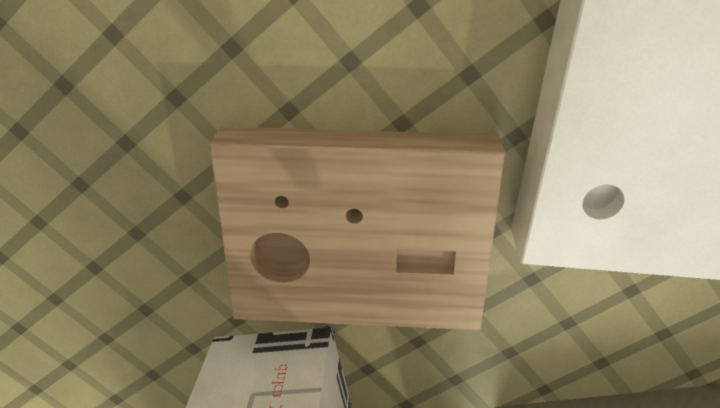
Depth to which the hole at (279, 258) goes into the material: 1.0 cm
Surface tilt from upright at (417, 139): 0°
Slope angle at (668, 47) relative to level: 0°
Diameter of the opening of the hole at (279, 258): 2.0 cm
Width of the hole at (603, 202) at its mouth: 1.1 cm
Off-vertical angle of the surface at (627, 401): 0°
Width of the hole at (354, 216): 0.5 cm
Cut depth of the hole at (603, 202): 0.6 cm
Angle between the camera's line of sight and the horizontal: 60°
